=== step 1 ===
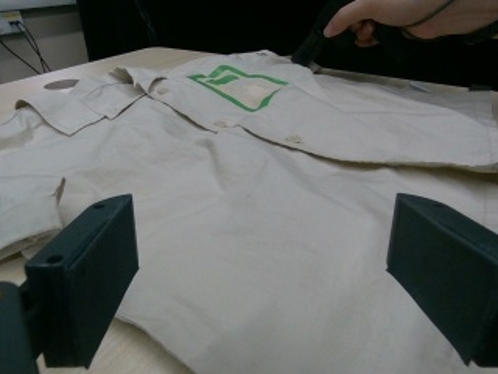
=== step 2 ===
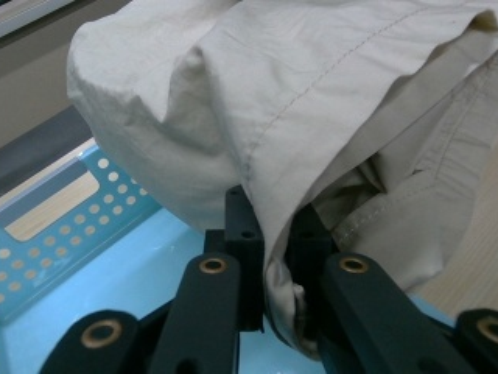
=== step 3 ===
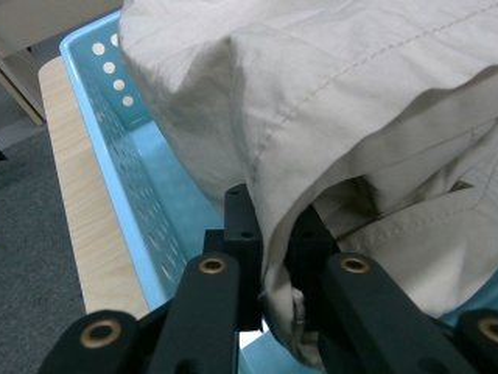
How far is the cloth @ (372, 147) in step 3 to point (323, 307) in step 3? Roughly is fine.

roughly 5 cm

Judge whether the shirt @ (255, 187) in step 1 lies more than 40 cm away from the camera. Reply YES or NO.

NO.

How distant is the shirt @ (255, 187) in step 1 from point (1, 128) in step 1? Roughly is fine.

It comes to 26 cm.

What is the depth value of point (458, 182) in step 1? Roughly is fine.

I'd estimate 24 cm.

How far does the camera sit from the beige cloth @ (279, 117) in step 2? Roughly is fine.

Roughly 9 cm.

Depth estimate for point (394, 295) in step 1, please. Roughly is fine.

Roughly 16 cm from the viewpoint.

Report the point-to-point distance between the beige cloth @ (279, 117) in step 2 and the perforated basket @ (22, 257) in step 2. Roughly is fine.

Straight line: 28 cm.

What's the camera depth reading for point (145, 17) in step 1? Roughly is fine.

The depth is 134 cm.

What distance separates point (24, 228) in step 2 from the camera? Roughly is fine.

That's 37 cm.

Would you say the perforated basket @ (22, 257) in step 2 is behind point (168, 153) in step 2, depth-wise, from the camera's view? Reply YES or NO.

YES.

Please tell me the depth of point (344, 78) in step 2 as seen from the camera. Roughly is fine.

Close to 9 cm.

